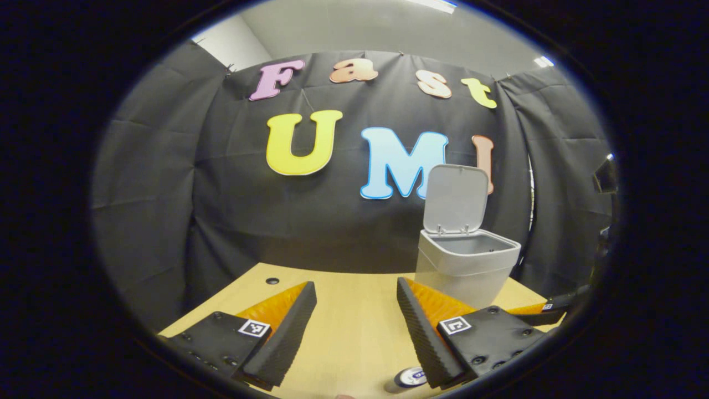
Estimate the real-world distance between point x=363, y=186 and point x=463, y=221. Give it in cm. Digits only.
41.2
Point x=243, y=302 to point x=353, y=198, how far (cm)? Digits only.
63.2
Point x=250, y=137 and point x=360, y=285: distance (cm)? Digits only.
92.1
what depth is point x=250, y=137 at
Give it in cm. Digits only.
69.7
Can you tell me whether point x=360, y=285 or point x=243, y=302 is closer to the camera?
point x=243, y=302
